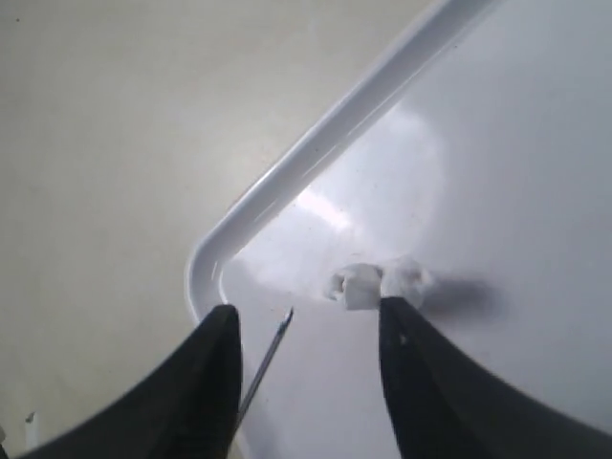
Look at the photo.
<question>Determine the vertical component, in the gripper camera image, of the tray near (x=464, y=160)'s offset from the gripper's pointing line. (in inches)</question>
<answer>1.0 inches up</answer>
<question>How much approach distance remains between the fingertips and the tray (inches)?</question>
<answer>3.2 inches</answer>
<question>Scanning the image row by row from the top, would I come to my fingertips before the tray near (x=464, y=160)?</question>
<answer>no</answer>
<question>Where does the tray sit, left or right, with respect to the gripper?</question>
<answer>right</answer>
